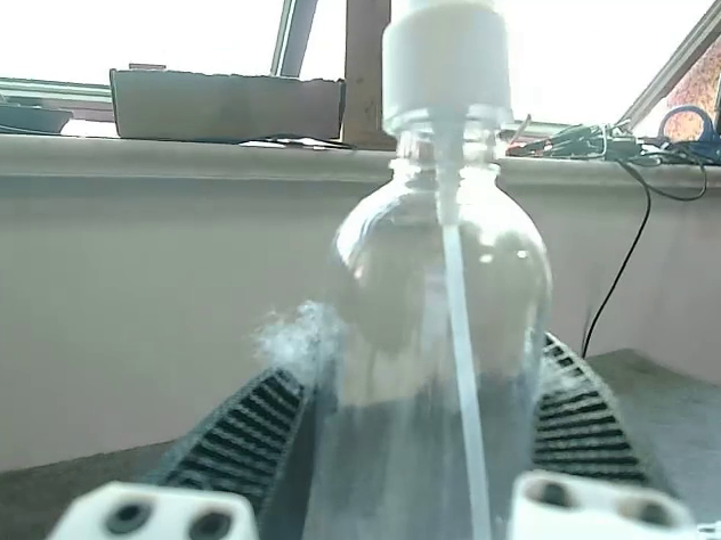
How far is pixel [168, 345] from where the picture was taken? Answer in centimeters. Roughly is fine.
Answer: 46 centimeters.
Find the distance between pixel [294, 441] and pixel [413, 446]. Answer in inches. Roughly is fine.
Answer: 1 inch.
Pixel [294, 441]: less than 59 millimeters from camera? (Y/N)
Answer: N.
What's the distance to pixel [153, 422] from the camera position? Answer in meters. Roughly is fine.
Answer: 0.46 meters.
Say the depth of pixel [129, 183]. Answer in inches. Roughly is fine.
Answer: 16 inches.
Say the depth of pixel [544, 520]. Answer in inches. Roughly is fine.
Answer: 3 inches.
